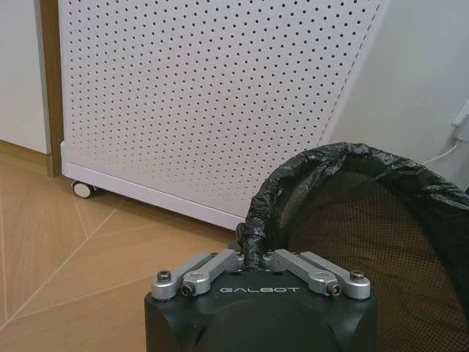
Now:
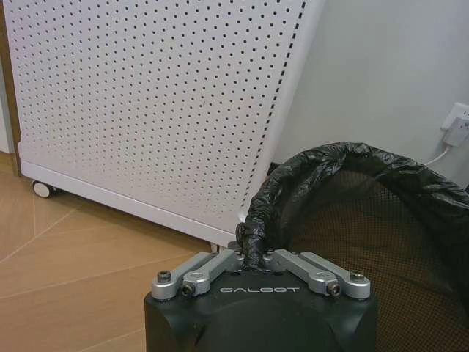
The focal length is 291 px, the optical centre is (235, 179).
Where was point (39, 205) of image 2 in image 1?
[81, 206]
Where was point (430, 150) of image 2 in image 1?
[441, 144]
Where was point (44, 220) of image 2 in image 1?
[90, 221]
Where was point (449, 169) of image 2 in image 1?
[457, 161]
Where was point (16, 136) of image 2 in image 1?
[55, 136]
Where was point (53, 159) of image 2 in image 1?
[100, 160]
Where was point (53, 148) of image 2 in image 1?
[101, 149]
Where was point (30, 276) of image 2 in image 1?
[95, 277]
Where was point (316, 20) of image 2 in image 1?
[378, 31]
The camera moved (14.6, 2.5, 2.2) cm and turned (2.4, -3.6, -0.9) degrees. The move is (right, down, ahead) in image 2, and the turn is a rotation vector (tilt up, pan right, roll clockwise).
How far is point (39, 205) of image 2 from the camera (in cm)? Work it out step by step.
Same point in image 1: (81, 206)
Lens distortion: small
Corrected for the turn = (81, 206) rotated by (-2.4, 3.6, 0.9) degrees = (103, 215)
Shift in x = 103 - 39 = 64 px
Pixels from centre = 103 - 235 = -132 px
Depth = (focal length * move right - pixels from centre * move ahead) / shift = (291 * 14.6 - (-132) * 2.2) / 64 = (4248.6 - (-290.4)) / 64 = 4539 / 64 = 70.9 cm
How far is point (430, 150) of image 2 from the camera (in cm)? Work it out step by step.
Same point in image 1: (441, 144)
Lens distortion: small
Corrected for the turn = (441, 144) rotated by (-2.4, 3.6, 0.9) degrees = (469, 158)
Shift in x = 469 - 430 = 39 px
Pixels from centre = 469 - 235 = 234 px
Depth = (focal length * move right - pixels from centre * move ahead) / shift = (291 * 14.6 - 234 * 2.2) / 39 = (4248.6 - 514.8) / 39 = 3733.8 / 39 = 95.7 cm
